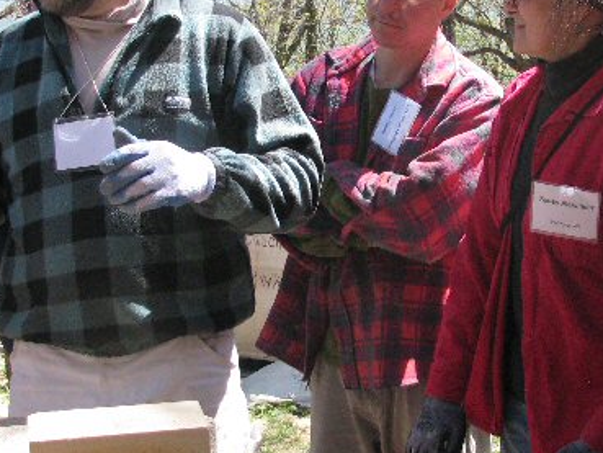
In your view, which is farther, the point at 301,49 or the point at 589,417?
the point at 301,49

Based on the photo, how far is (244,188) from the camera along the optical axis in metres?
2.31

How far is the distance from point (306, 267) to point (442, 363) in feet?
2.25

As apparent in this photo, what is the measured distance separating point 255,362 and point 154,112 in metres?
3.96

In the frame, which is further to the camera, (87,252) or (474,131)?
(474,131)

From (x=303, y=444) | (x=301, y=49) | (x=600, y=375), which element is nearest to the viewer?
(x=600, y=375)

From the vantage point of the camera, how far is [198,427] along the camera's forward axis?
1.58m

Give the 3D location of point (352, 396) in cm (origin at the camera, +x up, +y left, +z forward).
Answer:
(-44, -13, 307)

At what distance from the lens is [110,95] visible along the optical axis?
8.16 feet

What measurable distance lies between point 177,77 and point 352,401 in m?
1.04

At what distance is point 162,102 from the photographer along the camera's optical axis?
247 cm

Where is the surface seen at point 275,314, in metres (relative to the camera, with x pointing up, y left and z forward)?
(-0.24, 0.07, 3.21)

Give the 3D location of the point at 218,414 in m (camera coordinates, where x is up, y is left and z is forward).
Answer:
(-0.40, 0.18, 2.58)

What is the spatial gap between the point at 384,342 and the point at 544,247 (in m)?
0.77

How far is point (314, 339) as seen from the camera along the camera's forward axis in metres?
3.09

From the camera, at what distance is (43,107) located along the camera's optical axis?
8.16 ft

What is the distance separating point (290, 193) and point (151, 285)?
34cm

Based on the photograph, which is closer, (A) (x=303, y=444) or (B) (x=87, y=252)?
(B) (x=87, y=252)

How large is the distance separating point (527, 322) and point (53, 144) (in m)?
1.03

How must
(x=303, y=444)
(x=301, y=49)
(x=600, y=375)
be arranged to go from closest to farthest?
(x=600, y=375) → (x=303, y=444) → (x=301, y=49)

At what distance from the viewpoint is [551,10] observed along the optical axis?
2418mm

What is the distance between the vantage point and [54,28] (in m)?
2.57

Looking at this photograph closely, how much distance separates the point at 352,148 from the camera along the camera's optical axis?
314 centimetres
